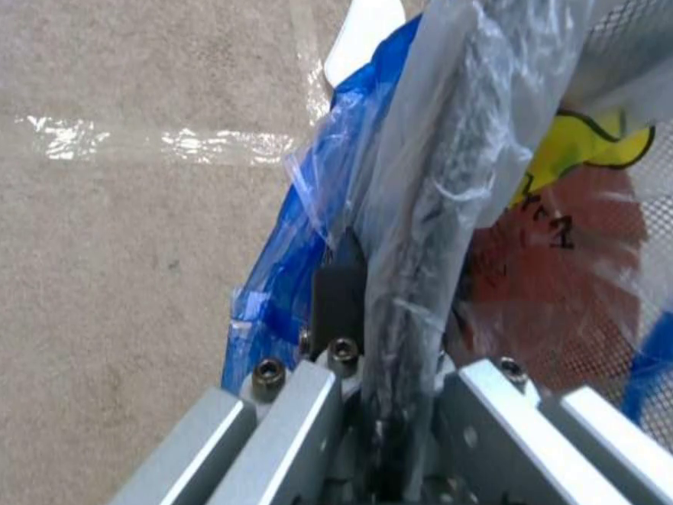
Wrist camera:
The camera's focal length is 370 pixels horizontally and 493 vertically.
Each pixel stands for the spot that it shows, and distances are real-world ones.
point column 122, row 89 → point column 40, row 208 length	15.5 centimetres.
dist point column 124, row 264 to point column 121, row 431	13.8 centimetres.
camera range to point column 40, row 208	40.1 centimetres.
